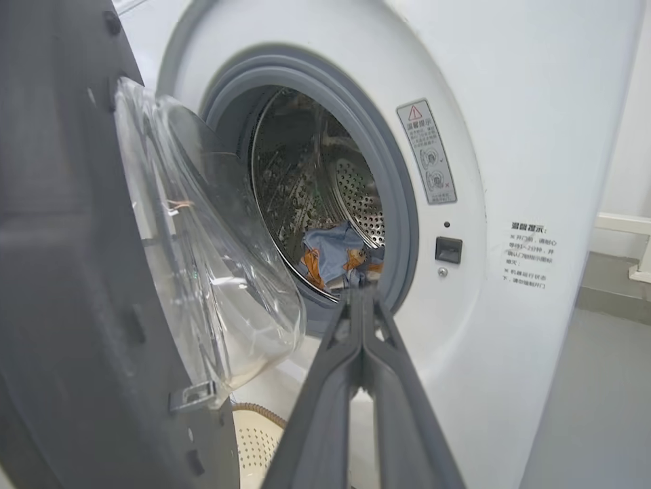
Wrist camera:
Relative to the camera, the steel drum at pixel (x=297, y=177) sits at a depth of 60.4 cm.
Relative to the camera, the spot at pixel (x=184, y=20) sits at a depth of 33.8 cm.
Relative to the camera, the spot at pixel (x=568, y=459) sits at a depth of 52.3 cm.
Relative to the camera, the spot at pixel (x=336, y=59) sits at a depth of 26.2 cm.
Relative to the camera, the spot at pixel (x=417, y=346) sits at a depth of 32.8 cm.
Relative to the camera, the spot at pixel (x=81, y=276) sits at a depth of 10.4 cm.
